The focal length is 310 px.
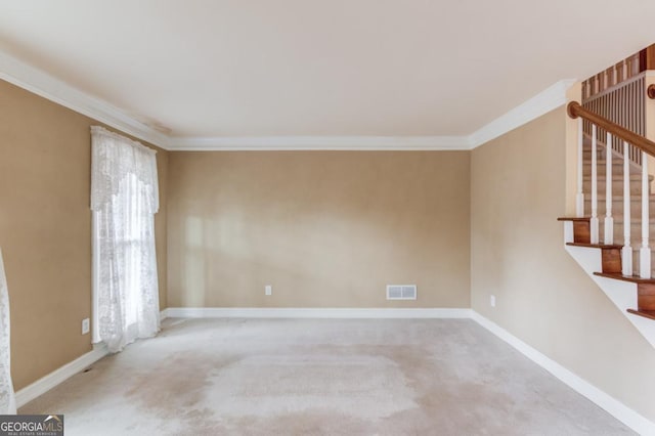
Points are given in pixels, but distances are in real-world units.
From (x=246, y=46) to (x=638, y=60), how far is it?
144 inches

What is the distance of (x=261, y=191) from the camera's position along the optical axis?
439 cm

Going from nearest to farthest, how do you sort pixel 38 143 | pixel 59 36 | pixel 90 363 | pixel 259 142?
pixel 59 36
pixel 38 143
pixel 90 363
pixel 259 142

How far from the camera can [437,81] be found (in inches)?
100

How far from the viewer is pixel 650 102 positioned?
8.34 feet

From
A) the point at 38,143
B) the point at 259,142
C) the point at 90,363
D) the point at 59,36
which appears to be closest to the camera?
the point at 59,36

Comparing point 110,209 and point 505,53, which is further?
point 110,209

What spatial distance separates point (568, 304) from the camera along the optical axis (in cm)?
261

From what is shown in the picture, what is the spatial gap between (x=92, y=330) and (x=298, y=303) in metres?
2.30

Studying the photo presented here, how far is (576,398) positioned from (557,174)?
1790mm

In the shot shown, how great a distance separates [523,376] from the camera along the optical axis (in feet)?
8.88

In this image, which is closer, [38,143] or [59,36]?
[59,36]

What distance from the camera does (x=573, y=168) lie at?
2.60 metres

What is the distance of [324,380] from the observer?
264 cm

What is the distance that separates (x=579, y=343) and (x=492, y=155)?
2174 millimetres

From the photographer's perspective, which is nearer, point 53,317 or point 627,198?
point 627,198

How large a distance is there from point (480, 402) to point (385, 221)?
244 centimetres

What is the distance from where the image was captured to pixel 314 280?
4.37 metres

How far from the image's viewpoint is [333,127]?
12.6 ft

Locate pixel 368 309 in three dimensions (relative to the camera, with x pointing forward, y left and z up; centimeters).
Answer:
(433, -57, -127)

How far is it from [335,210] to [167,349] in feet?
8.42

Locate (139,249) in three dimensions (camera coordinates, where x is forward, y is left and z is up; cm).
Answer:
(361, 217, -36)

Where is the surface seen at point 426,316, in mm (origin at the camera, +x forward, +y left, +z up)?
(4297, -1356, -1356)
